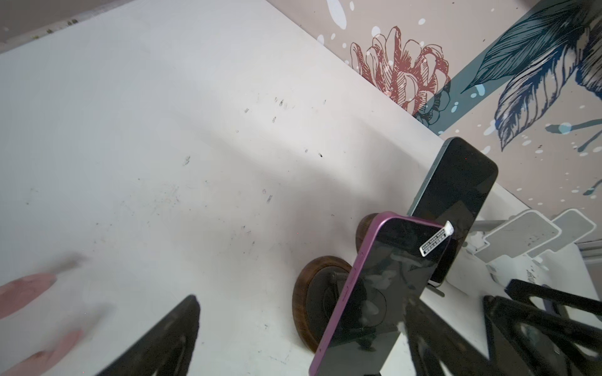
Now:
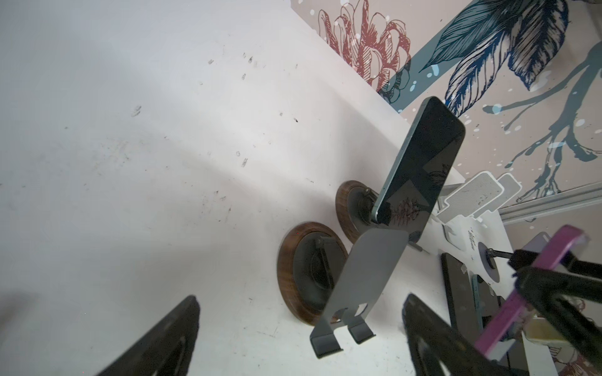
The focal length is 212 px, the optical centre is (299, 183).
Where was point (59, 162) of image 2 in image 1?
[132, 205]
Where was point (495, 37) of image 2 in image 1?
[555, 52]
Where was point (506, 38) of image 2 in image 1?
[570, 51]
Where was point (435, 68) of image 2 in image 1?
[480, 88]
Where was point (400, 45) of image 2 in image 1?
[437, 68]
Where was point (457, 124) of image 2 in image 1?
[487, 164]
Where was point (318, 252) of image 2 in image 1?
[332, 287]
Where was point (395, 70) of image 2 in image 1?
[433, 93]
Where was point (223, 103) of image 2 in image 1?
[254, 146]
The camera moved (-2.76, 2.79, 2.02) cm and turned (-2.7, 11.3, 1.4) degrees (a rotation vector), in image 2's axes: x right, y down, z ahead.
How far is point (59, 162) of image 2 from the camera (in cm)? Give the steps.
Same point in image 1: (132, 205)
Lens distortion: small
Without the rotation = (132, 205) rotated by (2.7, -11.3, -1.4) degrees = (52, 204)
Parallax in y = 204 - 162 = 42 px
Pixels from centre = 204 - 183 = 21 px
Depth = (focal length * move down - pixels from centre * move ahead) / parallax = (212 * 2.79 - 21 * 2.02) / 42 = (591.48 - 42.42) / 42 = 549.06 / 42 = 13.1 cm
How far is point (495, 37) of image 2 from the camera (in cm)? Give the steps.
Same point in image 1: (555, 52)
Lens distortion: small, but non-square pixels can throw off triangulation
Depth by eye: about 43.0 cm
